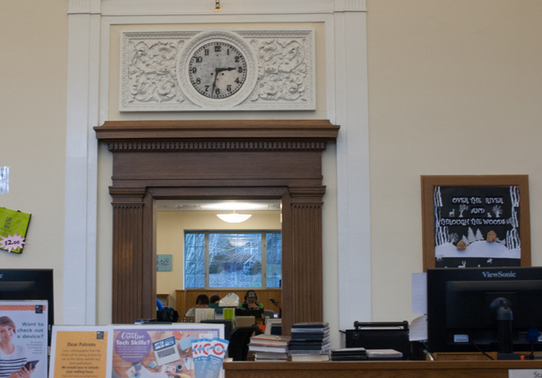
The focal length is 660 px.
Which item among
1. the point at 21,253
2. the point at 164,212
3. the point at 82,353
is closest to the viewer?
the point at 82,353

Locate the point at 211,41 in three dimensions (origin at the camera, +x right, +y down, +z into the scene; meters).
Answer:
(-0.46, -1.15, 5.14)

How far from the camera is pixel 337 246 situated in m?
5.00

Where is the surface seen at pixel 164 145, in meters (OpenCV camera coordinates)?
(-0.81, -0.33, 4.99)

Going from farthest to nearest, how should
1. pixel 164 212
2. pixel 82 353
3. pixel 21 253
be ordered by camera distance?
1. pixel 164 212
2. pixel 21 253
3. pixel 82 353

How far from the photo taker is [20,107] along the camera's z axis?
16.4ft

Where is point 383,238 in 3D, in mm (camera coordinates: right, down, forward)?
(837, 373, 4998)

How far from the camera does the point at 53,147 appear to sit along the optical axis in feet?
16.3

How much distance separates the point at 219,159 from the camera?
5028 mm

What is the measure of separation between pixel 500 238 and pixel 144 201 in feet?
8.77

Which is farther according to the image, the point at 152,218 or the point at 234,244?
the point at 234,244

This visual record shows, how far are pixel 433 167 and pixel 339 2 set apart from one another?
1457 millimetres

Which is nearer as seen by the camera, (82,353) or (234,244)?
(82,353)

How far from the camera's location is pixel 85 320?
4855mm

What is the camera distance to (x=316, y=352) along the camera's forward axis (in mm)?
2710

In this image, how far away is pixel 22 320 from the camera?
7.98 feet

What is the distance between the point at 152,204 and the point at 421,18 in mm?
2518

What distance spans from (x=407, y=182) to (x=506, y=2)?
1.59 meters

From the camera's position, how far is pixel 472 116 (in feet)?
16.8

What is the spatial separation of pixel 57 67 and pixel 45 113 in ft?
1.23

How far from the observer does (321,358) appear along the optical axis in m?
2.65

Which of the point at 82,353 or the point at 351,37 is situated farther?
the point at 351,37

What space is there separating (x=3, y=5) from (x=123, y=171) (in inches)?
64.4
